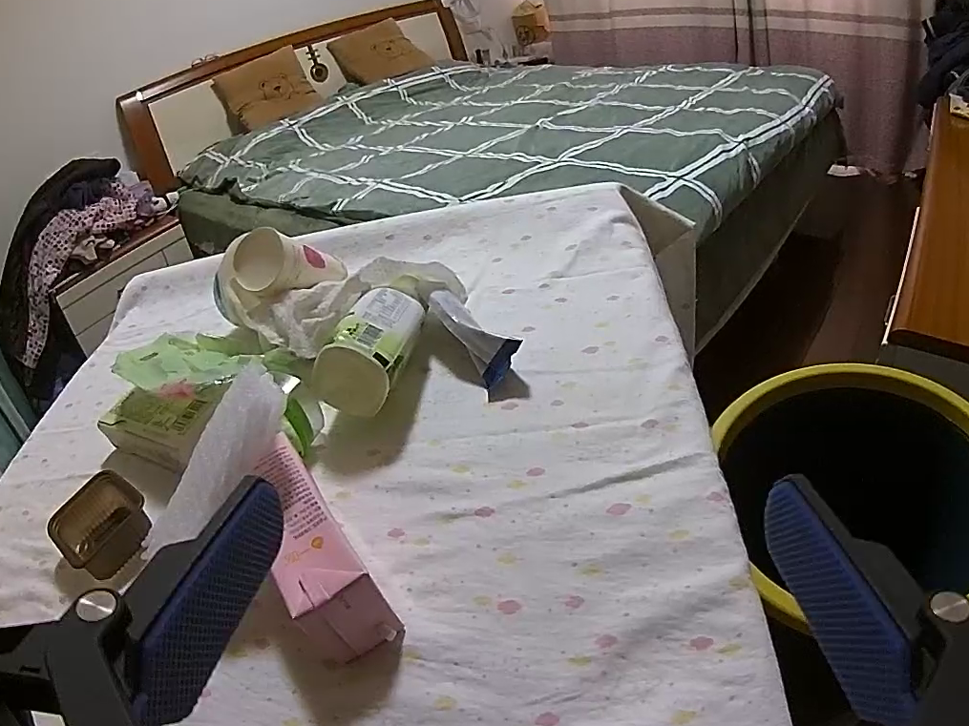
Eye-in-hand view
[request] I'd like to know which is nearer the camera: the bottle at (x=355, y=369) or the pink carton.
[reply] the pink carton
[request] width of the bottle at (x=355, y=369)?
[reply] 1.8 inches
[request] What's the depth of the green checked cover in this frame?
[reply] 53.7 inches
